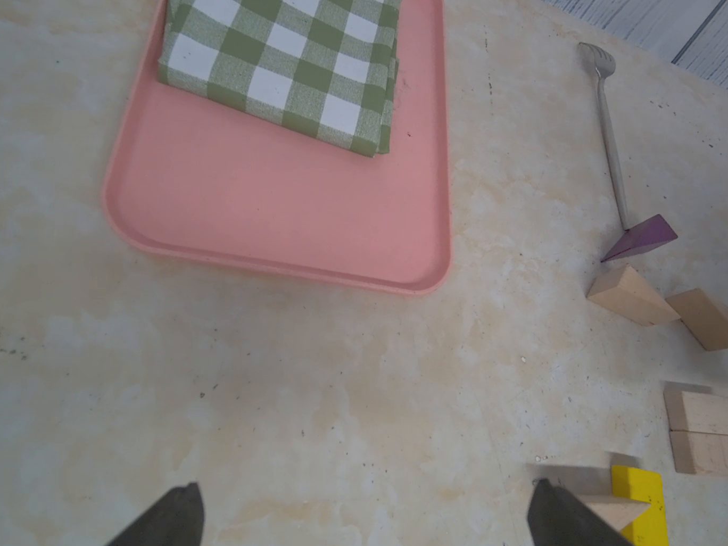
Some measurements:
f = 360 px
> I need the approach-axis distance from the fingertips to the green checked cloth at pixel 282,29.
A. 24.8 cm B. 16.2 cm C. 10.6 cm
A.
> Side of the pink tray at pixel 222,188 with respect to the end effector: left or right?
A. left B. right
A.
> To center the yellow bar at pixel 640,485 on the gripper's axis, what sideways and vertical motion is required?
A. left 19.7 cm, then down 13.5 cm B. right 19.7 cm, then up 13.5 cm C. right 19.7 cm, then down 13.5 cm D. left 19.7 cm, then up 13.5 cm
C.
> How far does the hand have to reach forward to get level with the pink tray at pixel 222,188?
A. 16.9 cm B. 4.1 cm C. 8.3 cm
A.
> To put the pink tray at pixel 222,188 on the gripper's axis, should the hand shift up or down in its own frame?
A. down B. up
B.
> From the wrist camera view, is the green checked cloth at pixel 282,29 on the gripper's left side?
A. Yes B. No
A.
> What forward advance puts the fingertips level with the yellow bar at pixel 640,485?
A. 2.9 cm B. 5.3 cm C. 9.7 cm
C.
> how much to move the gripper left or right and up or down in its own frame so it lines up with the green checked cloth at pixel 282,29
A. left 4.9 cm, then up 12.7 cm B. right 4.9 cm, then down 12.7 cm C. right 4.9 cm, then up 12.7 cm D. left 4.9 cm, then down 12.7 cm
A.
